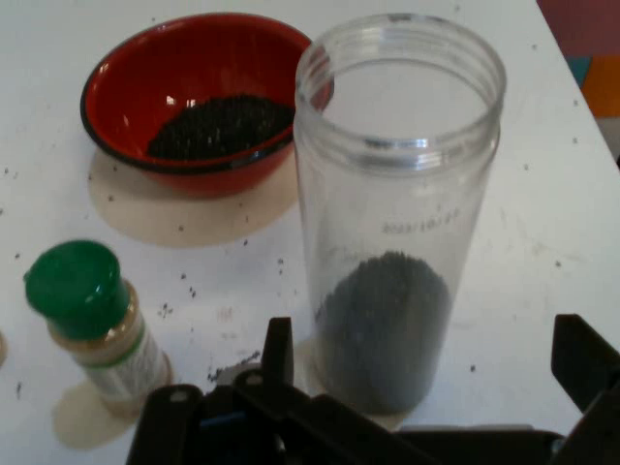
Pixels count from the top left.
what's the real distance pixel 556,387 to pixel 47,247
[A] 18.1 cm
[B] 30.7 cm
[B]
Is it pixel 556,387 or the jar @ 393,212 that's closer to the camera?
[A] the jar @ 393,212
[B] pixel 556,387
[A]
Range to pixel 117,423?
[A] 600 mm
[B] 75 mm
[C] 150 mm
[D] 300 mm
[D]
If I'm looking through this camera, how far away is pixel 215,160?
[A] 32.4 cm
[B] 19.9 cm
[A]
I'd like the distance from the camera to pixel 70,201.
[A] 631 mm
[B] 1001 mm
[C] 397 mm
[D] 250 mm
[C]
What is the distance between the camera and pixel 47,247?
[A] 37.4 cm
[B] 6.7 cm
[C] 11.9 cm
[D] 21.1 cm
[A]
